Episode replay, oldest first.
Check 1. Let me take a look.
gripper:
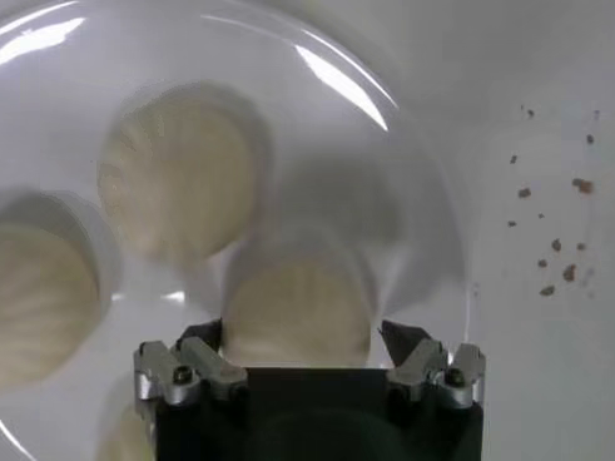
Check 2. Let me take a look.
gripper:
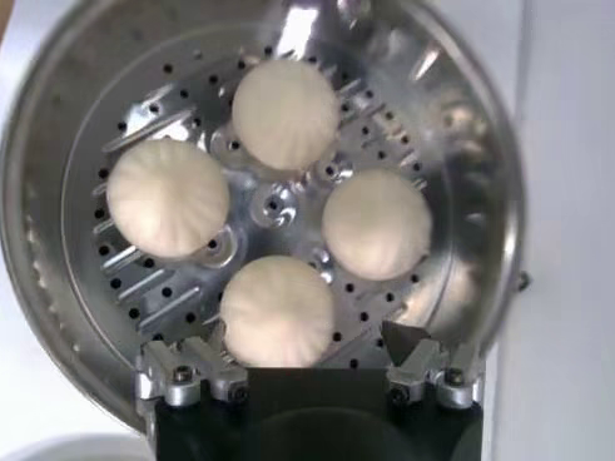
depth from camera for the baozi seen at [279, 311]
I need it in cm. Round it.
24 centimeters
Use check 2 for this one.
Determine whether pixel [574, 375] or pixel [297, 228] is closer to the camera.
Pixel [297, 228]
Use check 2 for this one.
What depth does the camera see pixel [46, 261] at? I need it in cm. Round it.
23 centimeters
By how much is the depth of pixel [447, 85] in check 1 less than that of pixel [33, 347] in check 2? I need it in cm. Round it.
12 centimeters
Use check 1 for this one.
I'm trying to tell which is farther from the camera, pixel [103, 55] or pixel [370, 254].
Pixel [370, 254]
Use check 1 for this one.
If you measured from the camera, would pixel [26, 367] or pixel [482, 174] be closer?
Pixel [26, 367]
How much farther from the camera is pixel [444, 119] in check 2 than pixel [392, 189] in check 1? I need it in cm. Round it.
5 centimeters
